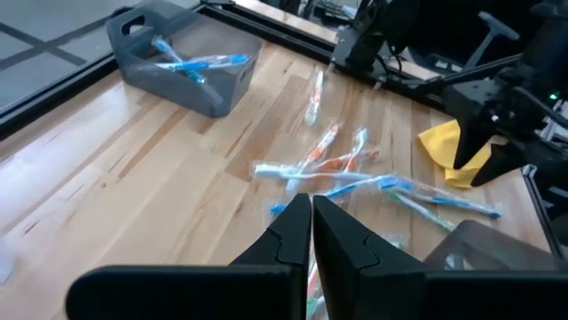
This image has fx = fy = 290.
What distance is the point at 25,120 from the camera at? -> 34.5 cm
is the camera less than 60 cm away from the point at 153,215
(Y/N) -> Y
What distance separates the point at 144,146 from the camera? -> 37.0 cm
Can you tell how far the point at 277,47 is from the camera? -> 62.7 cm
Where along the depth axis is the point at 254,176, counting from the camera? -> 38.2 cm
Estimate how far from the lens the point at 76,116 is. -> 37.3 cm
